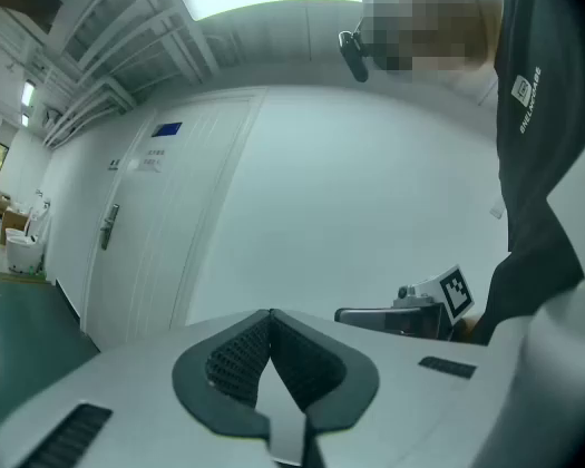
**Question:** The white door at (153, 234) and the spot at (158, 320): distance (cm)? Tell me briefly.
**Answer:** The white door at (153, 234) and the spot at (158, 320) sit about 49.7 cm from each other.

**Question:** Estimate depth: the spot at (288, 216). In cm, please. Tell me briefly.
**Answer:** The camera sees the spot at (288, 216) at a depth of 75.9 cm.

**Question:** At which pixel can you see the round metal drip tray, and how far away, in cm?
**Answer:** This photo doesn't show any round metal drip tray.

